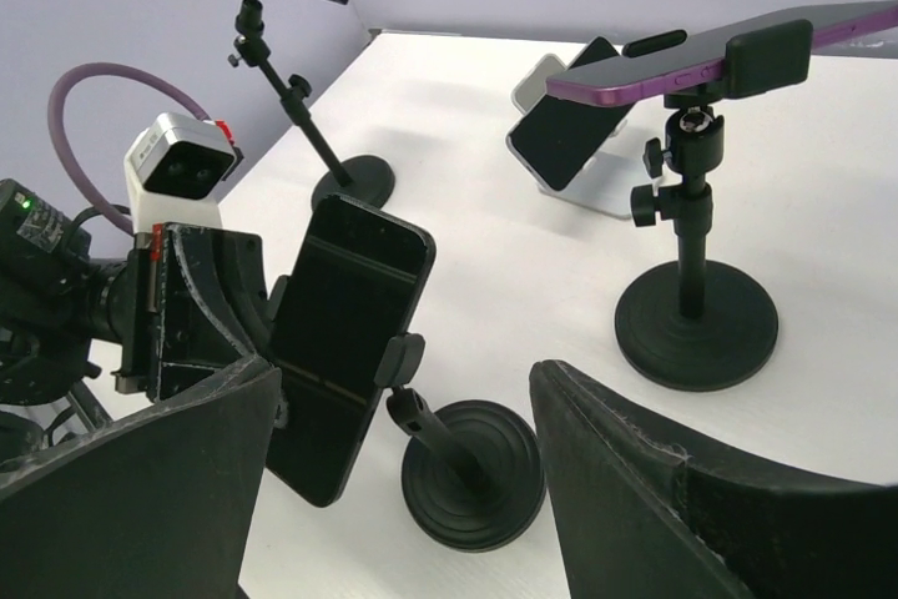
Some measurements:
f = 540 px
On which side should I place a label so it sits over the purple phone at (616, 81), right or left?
right
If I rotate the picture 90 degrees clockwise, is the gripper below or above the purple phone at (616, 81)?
above
